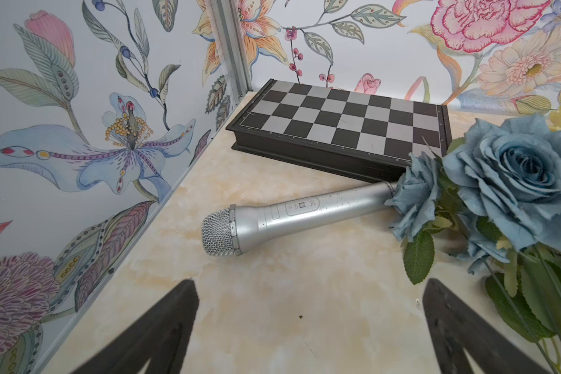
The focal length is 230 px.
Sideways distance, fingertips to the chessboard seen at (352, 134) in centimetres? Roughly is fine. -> right 6 centimeters
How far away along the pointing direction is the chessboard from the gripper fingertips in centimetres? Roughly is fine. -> ~25 centimeters
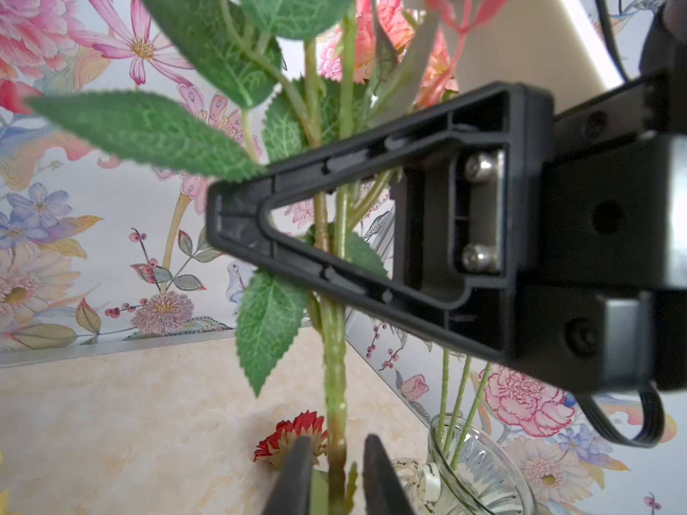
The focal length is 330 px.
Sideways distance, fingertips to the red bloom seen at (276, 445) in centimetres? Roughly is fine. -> left 7 centimeters
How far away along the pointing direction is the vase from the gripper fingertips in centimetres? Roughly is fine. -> ~8 centimeters
